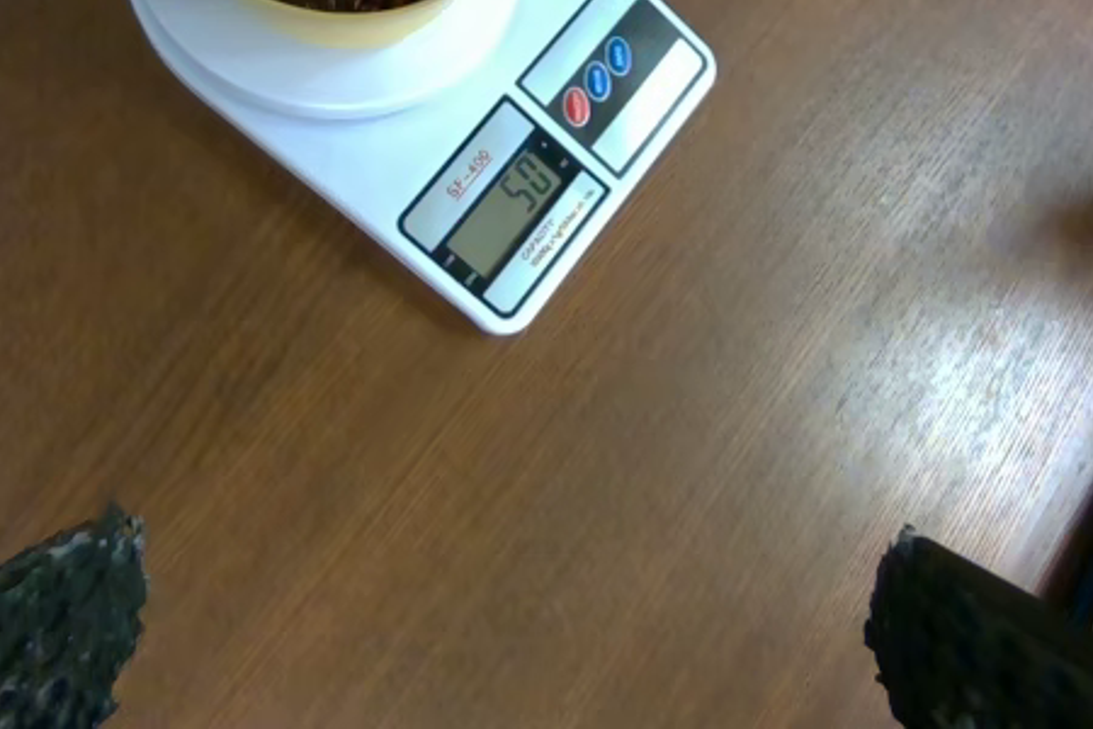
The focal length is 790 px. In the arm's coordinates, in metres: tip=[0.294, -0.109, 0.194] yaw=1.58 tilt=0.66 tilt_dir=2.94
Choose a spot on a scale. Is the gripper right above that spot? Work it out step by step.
Scale: pixel (479, 134)
Going straight down, the gripper lands at: (428, 481)
Offset right in the picture ≈ 0.014 m
Offset up in the picture ≈ 0.129 m
Picture right, in the arm's axes = (cos(yaw), sin(yaw)) = (cos(1.58), sin(1.58)) = (-0.009, 1.000)
Picture up, in the arm's axes = (-sin(yaw), cos(yaw)) = (-1.000, -0.009)
Move = offset right × picture right + offset up × picture up = 0.014 × (-0.009, 1.000) + 0.129 × (-1.000, -0.009) = (-0.129, 0.013) m
Goal = tip + move = (0.294, -0.109) + (-0.129, 0.013) = (0.165, -0.096) m
Length of the move = √((-0.129)² + 0.013²) = 0.130 m
Lined up (within 0.02 m)? 0.130 ≥ 0.02, so no
